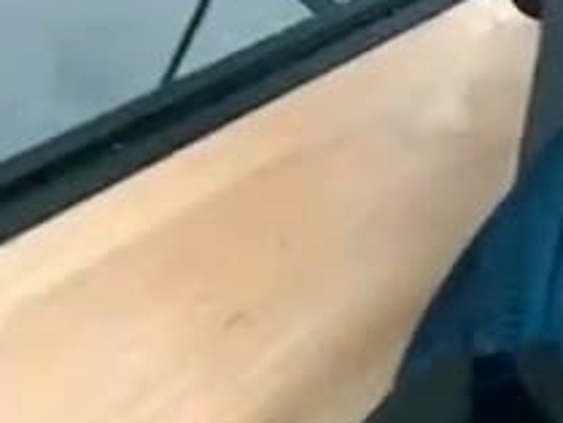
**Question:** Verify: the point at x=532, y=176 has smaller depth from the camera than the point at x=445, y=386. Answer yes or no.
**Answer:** No

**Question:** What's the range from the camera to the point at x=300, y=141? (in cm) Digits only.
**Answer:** 26.4

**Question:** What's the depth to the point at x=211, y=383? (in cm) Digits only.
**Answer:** 21.1

